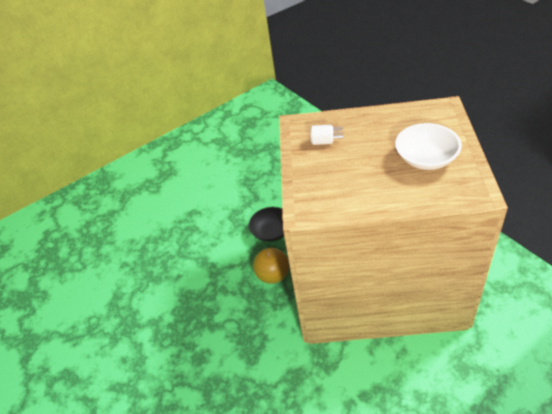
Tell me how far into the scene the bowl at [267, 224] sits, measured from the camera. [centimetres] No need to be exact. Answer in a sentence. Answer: The bowl at [267, 224] sits 116 cm from the camera.
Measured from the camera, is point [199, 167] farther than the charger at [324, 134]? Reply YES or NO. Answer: YES
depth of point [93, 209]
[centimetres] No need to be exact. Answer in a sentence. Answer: The range from the camera to point [93, 209] is 127 cm.
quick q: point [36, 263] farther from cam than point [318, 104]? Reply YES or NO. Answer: NO
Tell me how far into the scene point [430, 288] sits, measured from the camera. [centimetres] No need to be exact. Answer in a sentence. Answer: In this image, the depth of point [430, 288] is roughly 83 cm.
